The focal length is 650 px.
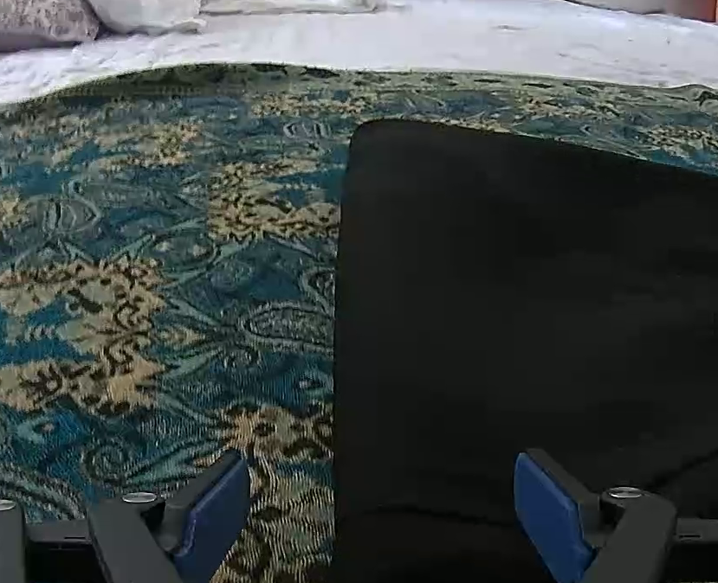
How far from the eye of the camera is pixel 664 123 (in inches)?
20.66

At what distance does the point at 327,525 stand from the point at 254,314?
106mm

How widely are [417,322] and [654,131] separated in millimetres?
402

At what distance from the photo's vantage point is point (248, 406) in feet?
0.655

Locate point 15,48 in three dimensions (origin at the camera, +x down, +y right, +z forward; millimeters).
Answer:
(-424, -600, 952)

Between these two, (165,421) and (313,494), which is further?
(165,421)

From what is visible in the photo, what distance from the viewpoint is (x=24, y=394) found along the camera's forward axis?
7.91 inches

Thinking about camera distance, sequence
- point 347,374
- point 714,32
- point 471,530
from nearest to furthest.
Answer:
point 471,530 < point 347,374 < point 714,32

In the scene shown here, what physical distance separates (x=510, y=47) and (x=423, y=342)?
77.0 cm

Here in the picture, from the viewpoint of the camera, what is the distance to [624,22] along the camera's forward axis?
51.26 inches

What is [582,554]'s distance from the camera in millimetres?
86

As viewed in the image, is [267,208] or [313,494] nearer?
[313,494]

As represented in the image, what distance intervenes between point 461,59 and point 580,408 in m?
0.646

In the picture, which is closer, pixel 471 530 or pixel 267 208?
pixel 471 530

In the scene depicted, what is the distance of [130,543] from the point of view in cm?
8.1

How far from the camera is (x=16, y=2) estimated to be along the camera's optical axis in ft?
3.020

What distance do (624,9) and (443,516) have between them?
6.198 feet

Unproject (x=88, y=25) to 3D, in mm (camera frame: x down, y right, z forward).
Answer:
(-459, -468, 979)

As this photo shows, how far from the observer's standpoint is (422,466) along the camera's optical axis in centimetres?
16.0

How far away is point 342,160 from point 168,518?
320 mm

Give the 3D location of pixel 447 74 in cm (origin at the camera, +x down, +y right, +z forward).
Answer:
(-22.5, 9.0, 63.8)

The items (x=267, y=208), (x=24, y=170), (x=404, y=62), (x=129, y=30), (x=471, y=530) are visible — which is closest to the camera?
(x=471, y=530)

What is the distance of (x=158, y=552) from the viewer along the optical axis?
0.079 meters
